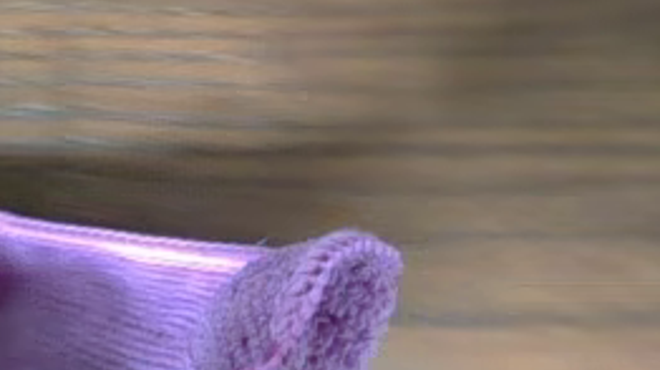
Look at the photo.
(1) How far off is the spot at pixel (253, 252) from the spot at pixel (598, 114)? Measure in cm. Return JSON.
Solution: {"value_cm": 7.6}
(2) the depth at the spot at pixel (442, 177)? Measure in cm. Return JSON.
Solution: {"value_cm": 17.5}
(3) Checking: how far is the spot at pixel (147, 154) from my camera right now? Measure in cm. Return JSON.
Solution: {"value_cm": 17.6}
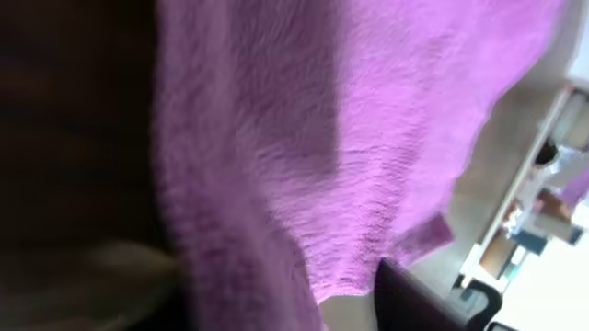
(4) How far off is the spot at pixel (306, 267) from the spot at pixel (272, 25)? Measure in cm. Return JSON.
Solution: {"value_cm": 10.1}
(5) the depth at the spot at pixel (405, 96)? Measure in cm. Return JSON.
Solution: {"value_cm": 13.7}
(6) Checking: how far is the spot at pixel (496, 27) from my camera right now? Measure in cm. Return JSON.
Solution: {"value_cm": 18.5}
